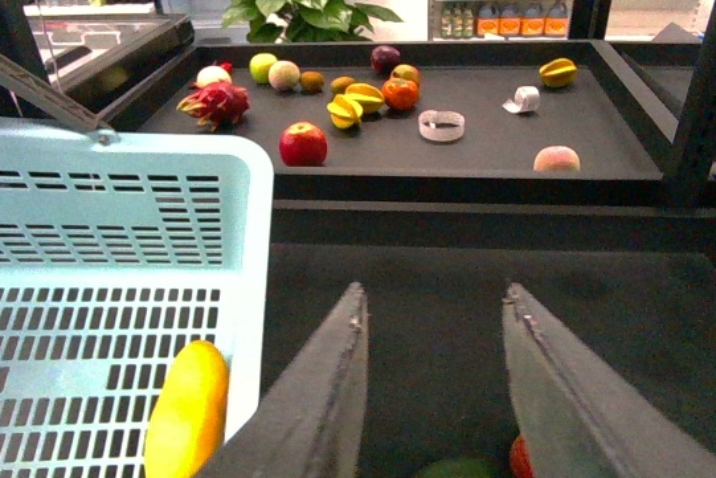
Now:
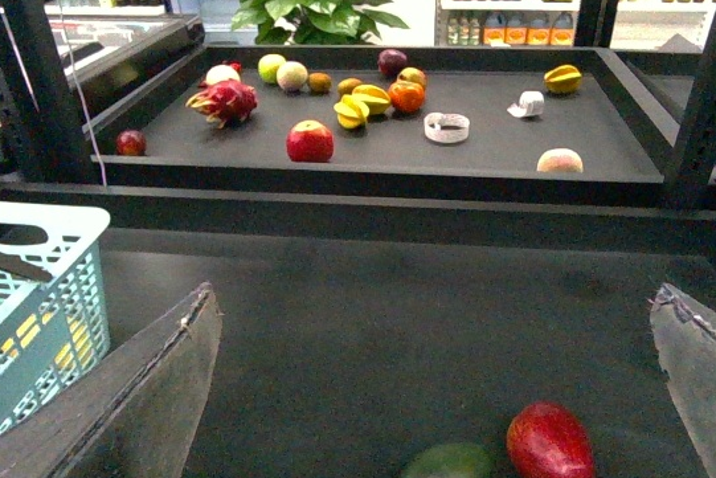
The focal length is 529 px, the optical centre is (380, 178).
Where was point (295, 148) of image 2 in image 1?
[289, 152]
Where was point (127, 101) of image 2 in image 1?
[117, 106]
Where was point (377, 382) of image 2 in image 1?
[377, 393]
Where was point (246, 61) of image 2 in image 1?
[237, 61]
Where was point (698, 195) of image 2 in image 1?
[697, 192]
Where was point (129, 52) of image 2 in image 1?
[118, 54]
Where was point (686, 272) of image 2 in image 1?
[686, 271]
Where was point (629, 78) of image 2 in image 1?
[625, 71]
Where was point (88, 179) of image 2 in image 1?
hidden
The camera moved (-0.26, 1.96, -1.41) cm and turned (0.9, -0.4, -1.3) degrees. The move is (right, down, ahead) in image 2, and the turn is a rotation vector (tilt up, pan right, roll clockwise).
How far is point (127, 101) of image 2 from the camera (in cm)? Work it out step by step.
Same point in image 1: (117, 106)
Lens distortion: small
Corrected for the turn = (117, 106) rotated by (-0.9, 0.4, 1.3) degrees = (124, 109)
Parallax in y = 109 - 101 = 8 px, too small to triangulate
Estimated depth: about 118.7 cm
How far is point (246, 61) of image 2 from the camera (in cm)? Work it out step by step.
Same point in image 1: (237, 61)
Lens distortion: small
Corrected for the turn = (237, 61) rotated by (-0.9, 0.4, 1.3) degrees = (244, 67)
Parallax in y = 67 - 61 = 6 px, too small to triangulate
Estimated depth: about 157.9 cm
